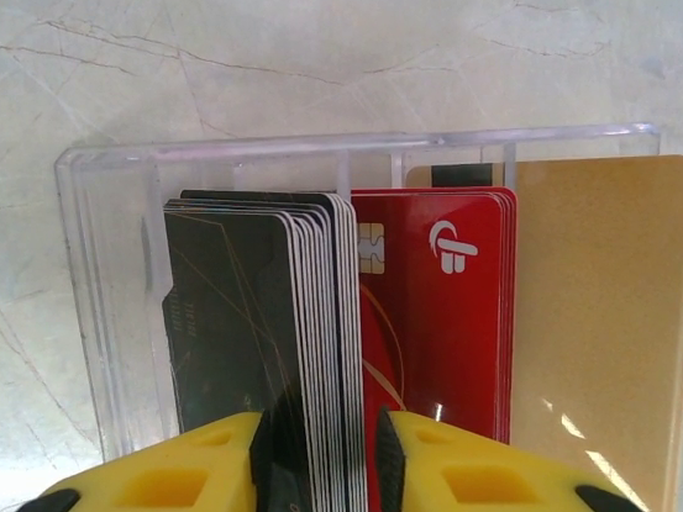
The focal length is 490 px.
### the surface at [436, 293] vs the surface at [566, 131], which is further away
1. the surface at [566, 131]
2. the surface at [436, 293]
1

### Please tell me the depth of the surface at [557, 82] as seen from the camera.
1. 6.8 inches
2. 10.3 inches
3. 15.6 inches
1

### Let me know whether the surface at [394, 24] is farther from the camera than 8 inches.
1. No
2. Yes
1

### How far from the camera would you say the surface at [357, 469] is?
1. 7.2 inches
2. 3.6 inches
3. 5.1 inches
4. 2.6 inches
2

